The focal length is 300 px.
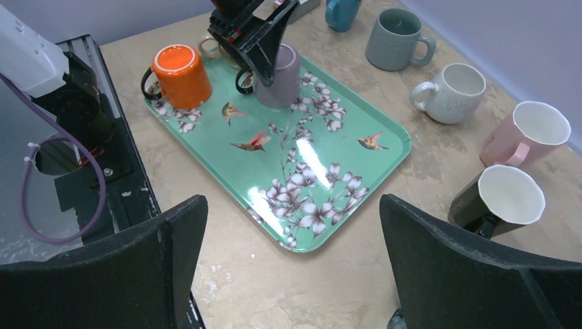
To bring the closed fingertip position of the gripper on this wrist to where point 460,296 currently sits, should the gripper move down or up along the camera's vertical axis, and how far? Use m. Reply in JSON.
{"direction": "down", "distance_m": 0.018}

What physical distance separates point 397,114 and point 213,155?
357mm

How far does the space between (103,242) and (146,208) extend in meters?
0.42

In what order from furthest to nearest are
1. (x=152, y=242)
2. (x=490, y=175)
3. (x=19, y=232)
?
(x=19, y=232)
(x=490, y=175)
(x=152, y=242)

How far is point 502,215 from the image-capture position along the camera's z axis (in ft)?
1.20

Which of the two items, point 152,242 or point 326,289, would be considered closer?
point 152,242

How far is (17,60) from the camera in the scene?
0.35m

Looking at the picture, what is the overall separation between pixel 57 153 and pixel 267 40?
0.41 meters

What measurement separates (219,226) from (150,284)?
1.251 feet

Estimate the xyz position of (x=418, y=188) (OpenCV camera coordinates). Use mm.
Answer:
(206, 32, 503)

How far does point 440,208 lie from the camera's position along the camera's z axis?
48.6 centimetres

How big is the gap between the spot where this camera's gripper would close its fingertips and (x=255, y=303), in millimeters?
316

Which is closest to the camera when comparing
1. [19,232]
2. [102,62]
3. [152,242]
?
[152,242]

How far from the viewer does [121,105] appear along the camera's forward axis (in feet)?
1.88

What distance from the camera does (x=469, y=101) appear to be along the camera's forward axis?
0.50 m

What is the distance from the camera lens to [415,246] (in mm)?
105

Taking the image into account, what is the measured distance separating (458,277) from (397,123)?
19.68 inches

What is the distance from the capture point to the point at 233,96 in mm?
582

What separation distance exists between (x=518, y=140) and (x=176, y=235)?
1.638 ft

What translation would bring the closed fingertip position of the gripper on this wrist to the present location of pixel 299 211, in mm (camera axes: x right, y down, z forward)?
(6, 51, 323)

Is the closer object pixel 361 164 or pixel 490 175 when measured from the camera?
pixel 490 175

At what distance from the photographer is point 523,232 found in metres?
0.47

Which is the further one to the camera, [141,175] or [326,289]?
[141,175]

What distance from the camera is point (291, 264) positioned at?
43.7 centimetres

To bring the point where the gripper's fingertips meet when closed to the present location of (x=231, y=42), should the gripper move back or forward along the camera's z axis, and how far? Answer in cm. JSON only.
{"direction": "forward", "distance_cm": 24.2}

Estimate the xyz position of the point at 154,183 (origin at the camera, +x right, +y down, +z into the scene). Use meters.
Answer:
(-0.237, 0.023, 0.494)

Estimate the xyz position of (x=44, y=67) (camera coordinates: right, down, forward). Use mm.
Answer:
(-320, -129, 373)
